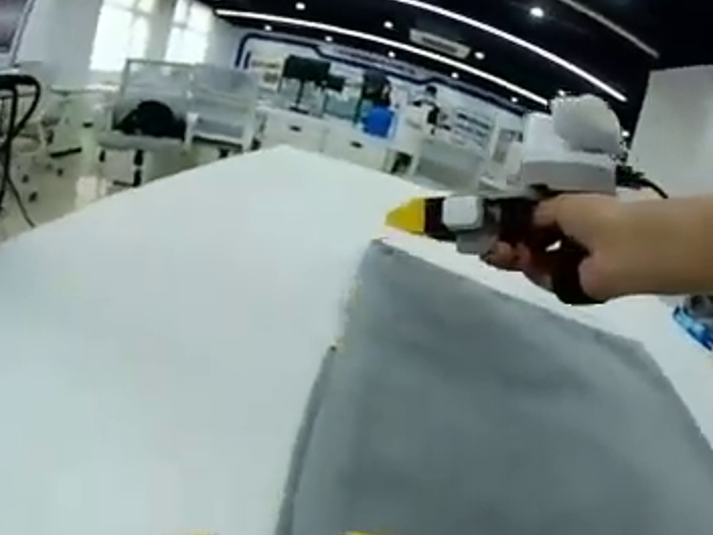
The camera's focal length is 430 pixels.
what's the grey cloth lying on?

a white table

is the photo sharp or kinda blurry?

it's kinda blurry and low-res, especially in the background.

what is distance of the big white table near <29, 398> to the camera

5.1 in.

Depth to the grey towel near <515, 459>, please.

7.6 in.

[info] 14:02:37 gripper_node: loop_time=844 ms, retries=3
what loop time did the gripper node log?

it logged a loop time of 844 ms.

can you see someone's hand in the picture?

yes, a hand is reaching in from the right side.

